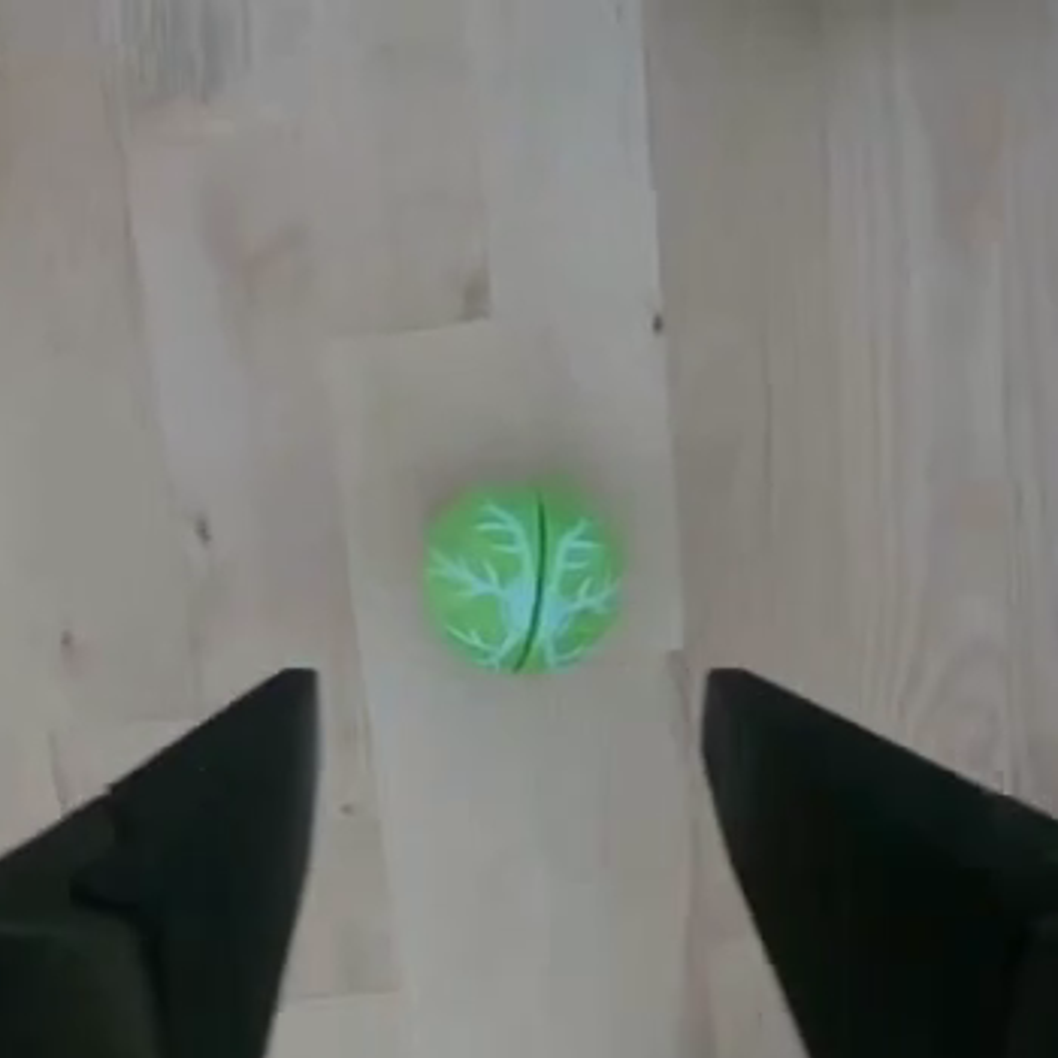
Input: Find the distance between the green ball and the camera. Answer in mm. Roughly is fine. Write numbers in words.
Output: two hundred thirty-six millimetres
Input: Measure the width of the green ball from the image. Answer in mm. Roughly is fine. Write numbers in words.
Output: forty-nine millimetres
